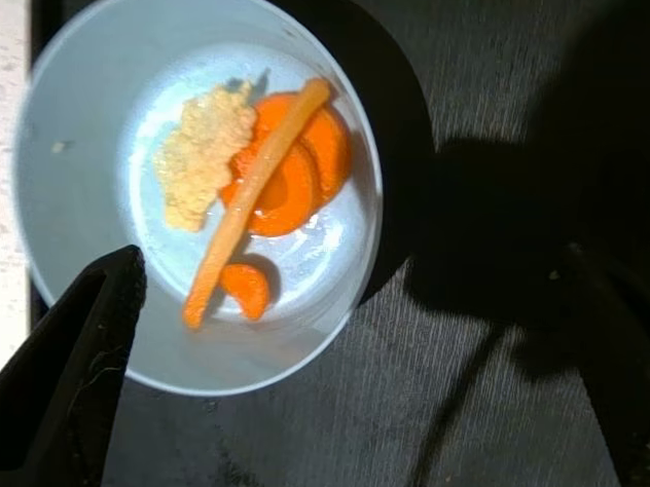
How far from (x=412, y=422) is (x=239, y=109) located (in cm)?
12.4

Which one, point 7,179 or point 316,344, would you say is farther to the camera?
point 7,179

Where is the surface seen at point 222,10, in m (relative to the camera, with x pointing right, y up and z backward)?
(-0.030, 0.067, -0.197)

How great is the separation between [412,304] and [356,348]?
2.7cm

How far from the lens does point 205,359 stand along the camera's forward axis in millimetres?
214

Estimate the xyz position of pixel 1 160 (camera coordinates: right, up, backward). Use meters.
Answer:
(-0.132, 0.034, -0.267)

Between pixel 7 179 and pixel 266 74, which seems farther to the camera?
pixel 7 179

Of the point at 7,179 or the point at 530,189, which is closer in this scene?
the point at 530,189

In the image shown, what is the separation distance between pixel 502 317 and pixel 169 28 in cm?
14.2

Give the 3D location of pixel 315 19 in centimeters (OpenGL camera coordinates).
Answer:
(-0.4, 7.4, -22.5)

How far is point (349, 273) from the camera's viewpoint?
0.210 m

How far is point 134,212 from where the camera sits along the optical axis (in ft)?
0.790

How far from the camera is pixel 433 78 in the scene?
0.716 feet

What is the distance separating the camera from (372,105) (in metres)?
0.224

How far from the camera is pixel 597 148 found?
208 millimetres

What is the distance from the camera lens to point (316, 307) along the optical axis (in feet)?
0.716

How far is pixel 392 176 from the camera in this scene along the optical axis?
22.6 cm

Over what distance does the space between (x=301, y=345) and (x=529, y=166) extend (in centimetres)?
9.1

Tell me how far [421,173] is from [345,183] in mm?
26

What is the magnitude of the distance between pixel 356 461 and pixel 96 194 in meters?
0.136

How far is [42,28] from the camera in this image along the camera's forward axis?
0.242 metres
